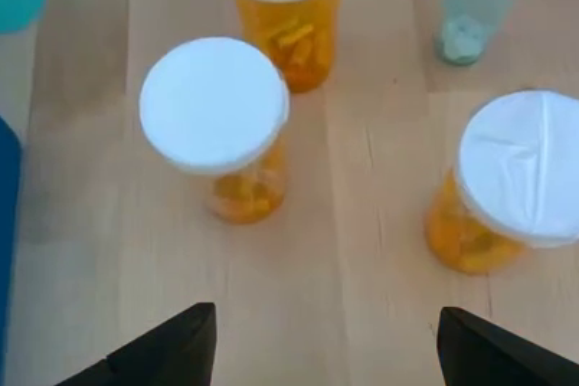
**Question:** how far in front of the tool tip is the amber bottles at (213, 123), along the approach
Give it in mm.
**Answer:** 53

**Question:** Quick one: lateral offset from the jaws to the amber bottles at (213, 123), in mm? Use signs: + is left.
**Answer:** 33

